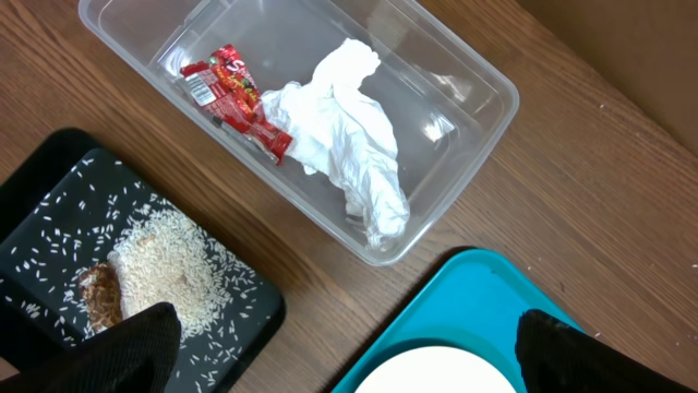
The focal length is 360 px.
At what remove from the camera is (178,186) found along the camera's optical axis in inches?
14.19

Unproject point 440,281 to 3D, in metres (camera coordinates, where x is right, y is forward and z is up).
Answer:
(0.093, 0.369, -0.087)

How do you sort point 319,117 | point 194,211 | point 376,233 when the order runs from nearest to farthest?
point 376,233 < point 319,117 < point 194,211

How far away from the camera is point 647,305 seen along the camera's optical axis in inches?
15.37

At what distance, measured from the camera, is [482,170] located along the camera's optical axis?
390 mm

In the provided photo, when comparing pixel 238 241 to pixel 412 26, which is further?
pixel 238 241

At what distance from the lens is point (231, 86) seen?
350 mm

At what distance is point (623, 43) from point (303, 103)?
34.2 cm

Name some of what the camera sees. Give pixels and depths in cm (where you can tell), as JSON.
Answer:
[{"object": "red wrapper", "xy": [236, 98], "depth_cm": 34.8}, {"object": "black tray", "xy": [44, 187], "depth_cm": 34.5}, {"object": "white plate", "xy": [437, 374], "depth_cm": 35.9}, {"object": "clear tub", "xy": [479, 81]}, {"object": "teal tray", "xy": [469, 295], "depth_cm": 37.3}, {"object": "brown food scrap", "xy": [100, 295], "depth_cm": 32.3}]

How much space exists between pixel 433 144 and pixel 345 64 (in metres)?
0.126

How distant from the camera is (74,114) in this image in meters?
0.359

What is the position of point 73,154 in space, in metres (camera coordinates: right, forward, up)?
(-0.276, 0.349, 0.043)

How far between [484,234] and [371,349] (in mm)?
170

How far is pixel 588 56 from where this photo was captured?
408 millimetres

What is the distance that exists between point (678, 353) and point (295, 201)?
0.450m

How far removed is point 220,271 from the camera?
1.152 ft

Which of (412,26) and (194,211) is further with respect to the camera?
(194,211)

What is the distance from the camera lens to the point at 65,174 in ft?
1.145
